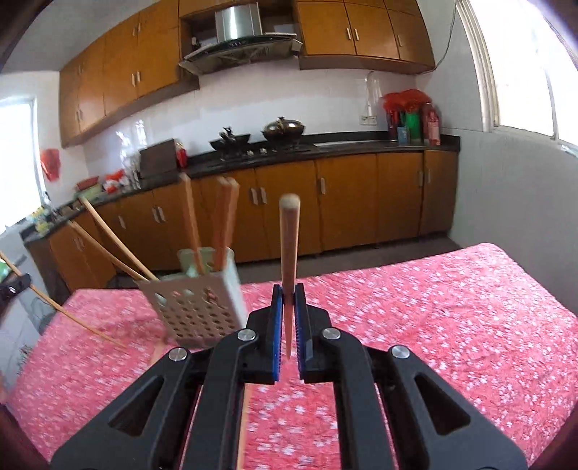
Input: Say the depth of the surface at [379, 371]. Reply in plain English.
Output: The surface at [379, 371] appears at a camera distance of 64 mm.
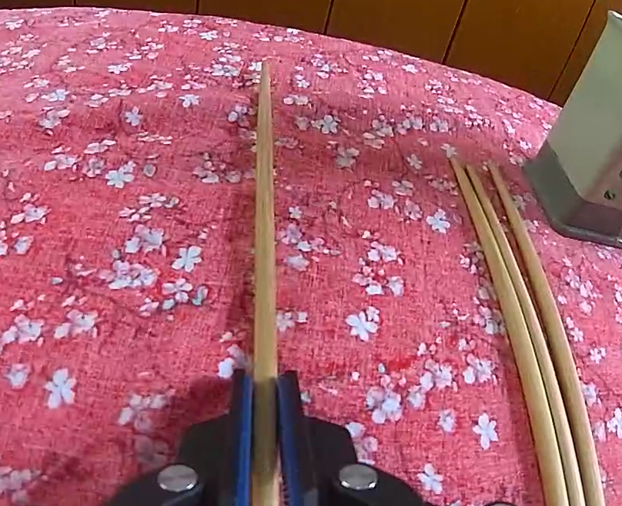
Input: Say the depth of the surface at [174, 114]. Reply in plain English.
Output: The surface at [174, 114] appears at a camera distance of 207 mm.
